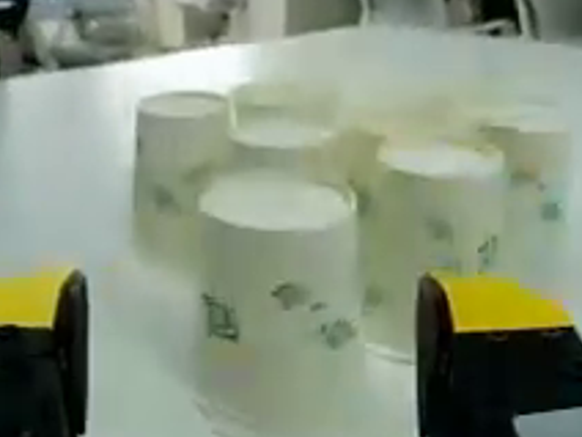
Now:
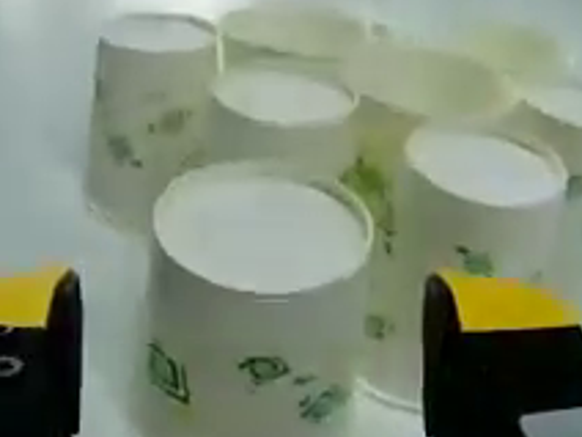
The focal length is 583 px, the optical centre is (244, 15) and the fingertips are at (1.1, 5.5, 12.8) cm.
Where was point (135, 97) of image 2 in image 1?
[171, 153]
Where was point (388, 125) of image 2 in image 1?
[382, 163]
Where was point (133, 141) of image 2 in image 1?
[172, 188]
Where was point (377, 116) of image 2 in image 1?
[372, 156]
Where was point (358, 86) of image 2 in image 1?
[354, 130]
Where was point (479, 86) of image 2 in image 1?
[463, 131]
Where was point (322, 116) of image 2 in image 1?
[324, 152]
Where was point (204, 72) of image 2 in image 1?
[222, 128]
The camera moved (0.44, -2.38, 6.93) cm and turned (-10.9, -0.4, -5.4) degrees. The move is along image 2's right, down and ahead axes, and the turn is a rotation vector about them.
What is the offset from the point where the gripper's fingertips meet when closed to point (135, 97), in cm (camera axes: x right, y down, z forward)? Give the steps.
Same point in image 1: (171, 153)
Lens distortion: small
Corrected for the turn = (171, 153) rotated by (10.9, 0.4, 5.4) degrees = (170, 33)
Shift in y = 33 − 97 = -64 px
Pixels from centre = 33 − 15 = 18 px
Depth = (focal length × move down − pixels from centre × move ahead) ÷ shift = (583 × (-2.38) − 18 × 6.93) ÷ (-64) = (-1387.54 − 124.74) ÷ (-64) = -1512.28 ÷ (-64) = 23.6 cm
Right of the camera = (x − centre x) × depth ÷ focal length = (135 − 244) × 23.6 ÷ 583 = -4.4 cm
Down from the camera = (y − centre y) × depth ÷ focal length = (97 − 15) × 23.6 ÷ 583 = 3.3 cm
From the fingertips = (right, down, depth) − fingertips = (-4.4, 3.3, 23.6) − (1.1, 5.5, 12.8) = (-5.5, -2.2, 10.8) cm
Between the fingers? no
